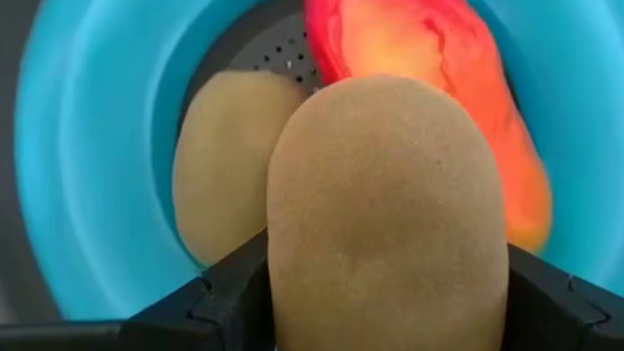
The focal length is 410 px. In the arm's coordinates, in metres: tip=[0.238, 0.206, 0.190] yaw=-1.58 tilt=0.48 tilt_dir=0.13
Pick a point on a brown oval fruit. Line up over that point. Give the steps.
Brown oval fruit: at (386, 214)
Spot straight below the gripper: (370, 238)
Offset right in the picture ≈ 0.003 m
Offset up in the picture ≈ 0.006 m
Picture right, in the arm's axes = (cos(yaw), sin(yaw)) = (cos(-1.58), sin(-1.58)) = (-0.009, -1.000)
Picture up, in the arm's axes = (-sin(yaw), cos(yaw)) = (1.000, -0.009)
Move = offset right × picture right + offset up × picture up = 0.003 × (-0.009, -1.000) + 0.006 × (1.000, -0.009) = (0.006, -0.003) m
Target = tip + move = (0.238, 0.206) + (0.006, -0.003) = (0.244, 0.203) m
Length of the move = √(0.006² + (-0.003)²) = 0.007 m
Lined up to begin with (within 0.02 m)? 0.007 < 0.02, so yes
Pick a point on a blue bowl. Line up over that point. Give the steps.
Blue bowl: at (76, 152)
Spot straight below the gripper: (370, 238)
Offset right in the picture ≈ -0.090 m
Offset up in the picture ≈ 0.026 m
Picture right, in the arm's axes = (cos(yaw), sin(yaw)) = (cos(-1.58), sin(-1.58)) = (-0.009, -1.000)
Picture up, in the arm's axes = (-sin(yaw), cos(yaw)) = (1.000, -0.009)
Move = offset right × picture right + offset up × picture up = -0.090 × (-0.009, -1.000) + 0.026 × (1.000, -0.009) = (0.027, 0.090) m
Target = tip + move = (0.238, 0.206) + (0.027, 0.090) = (0.265, 0.296) m
Length of the move = √(0.027² + 0.090²) = 0.094 m
Lined up to begin with (within 0.02 m)? 0.094 ≥ 0.02, so no
